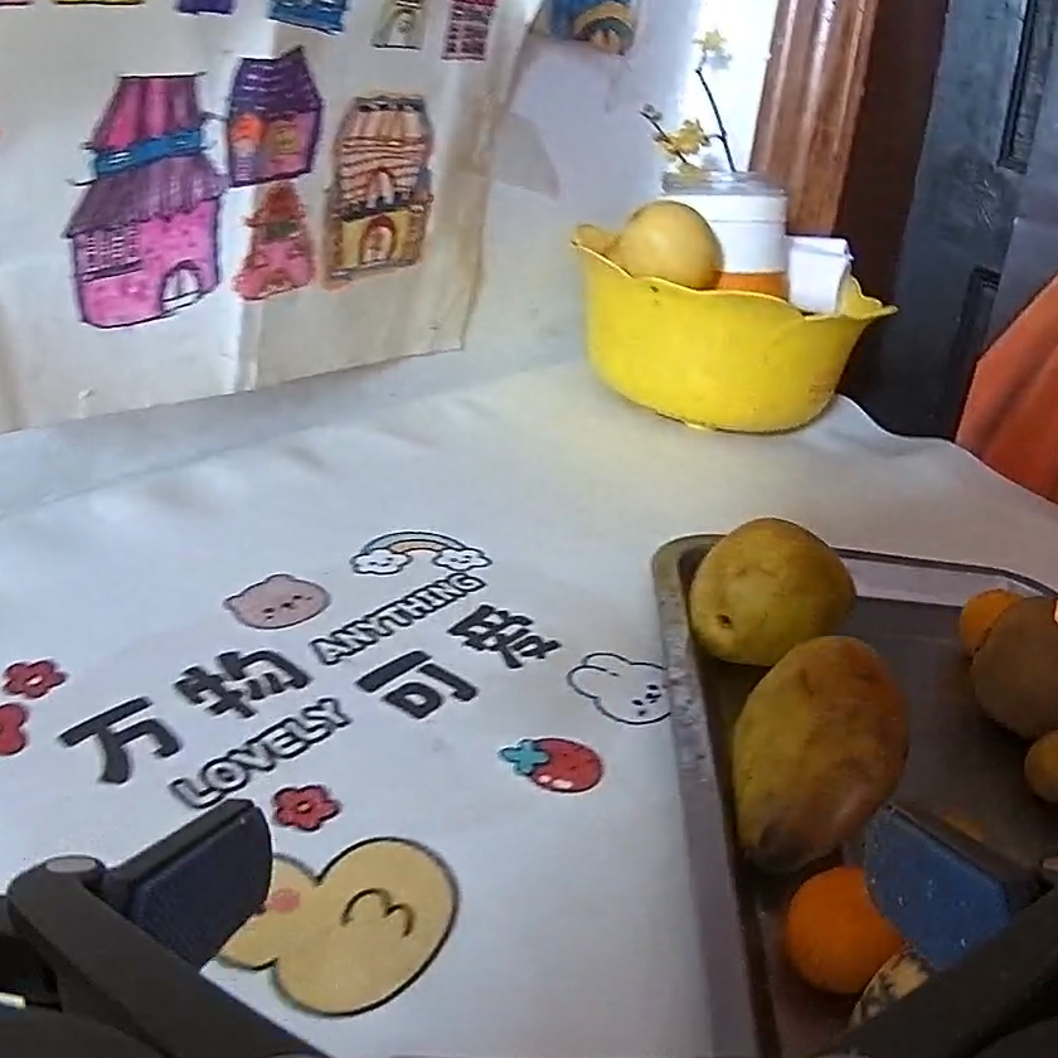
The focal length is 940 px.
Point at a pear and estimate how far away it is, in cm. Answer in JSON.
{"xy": [768, 591], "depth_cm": 32.0}
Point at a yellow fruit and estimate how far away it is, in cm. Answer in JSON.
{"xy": [668, 241], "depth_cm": 49.2}
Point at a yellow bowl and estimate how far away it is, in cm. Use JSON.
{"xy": [718, 345], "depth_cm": 52.0}
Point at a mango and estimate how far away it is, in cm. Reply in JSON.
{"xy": [819, 750], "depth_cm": 24.4}
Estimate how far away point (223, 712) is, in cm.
27.5
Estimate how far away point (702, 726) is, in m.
0.287
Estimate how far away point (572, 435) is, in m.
0.537
